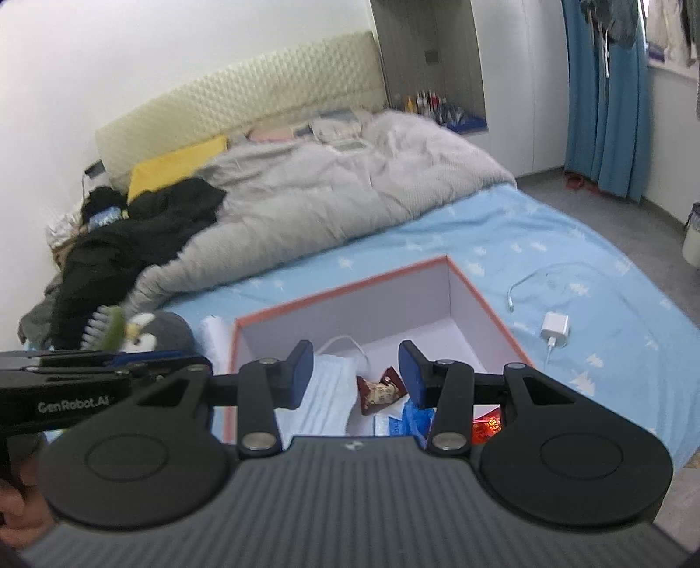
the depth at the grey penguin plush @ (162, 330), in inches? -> 18.3
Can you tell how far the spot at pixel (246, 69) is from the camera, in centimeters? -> 149.7
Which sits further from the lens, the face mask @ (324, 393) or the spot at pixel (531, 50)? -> spot at pixel (531, 50)
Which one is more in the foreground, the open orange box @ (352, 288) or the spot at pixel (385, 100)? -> open orange box @ (352, 288)
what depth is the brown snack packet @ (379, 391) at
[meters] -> 0.376
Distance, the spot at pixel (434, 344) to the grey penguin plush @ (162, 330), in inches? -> 17.2
